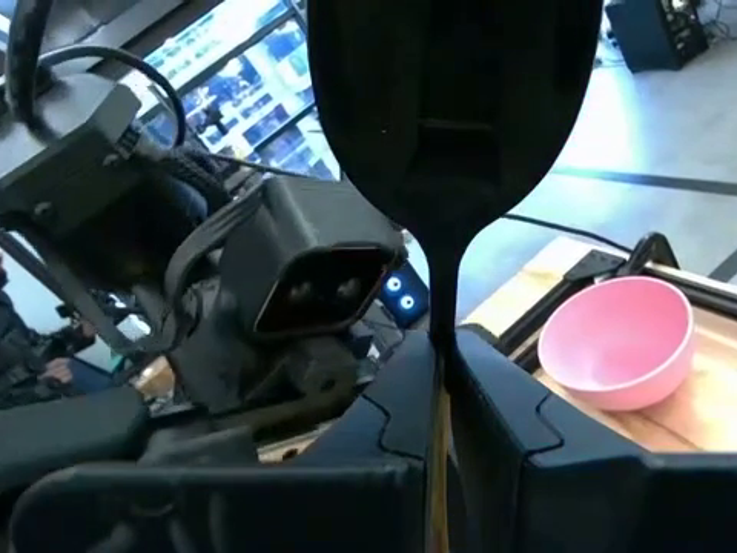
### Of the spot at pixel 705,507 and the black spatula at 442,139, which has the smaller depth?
The spot at pixel 705,507.

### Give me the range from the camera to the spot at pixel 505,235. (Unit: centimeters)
~265.0cm.

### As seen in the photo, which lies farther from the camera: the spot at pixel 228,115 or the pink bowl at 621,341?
The spot at pixel 228,115.

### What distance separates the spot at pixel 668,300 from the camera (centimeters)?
~46.7cm.

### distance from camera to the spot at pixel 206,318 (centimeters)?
~18.5cm.

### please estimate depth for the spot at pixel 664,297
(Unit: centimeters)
~47.3cm.

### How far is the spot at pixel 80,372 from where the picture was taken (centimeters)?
~171.0cm.

